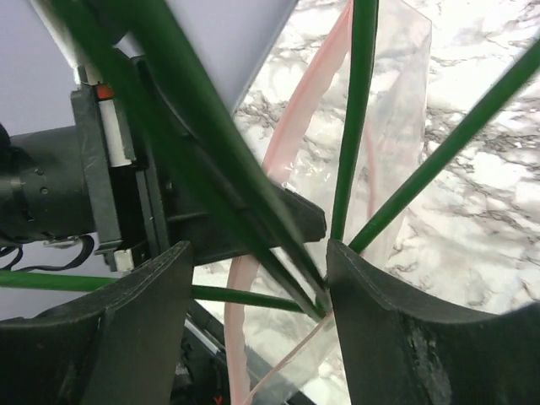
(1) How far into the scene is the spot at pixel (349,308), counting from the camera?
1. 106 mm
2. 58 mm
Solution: 1
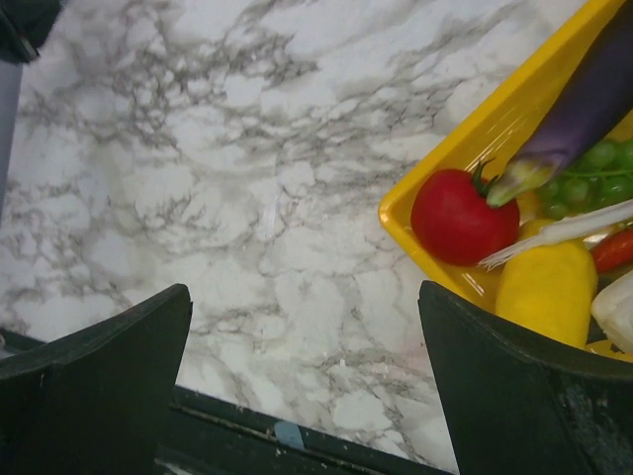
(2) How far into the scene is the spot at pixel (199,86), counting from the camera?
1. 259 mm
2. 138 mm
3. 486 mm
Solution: 3
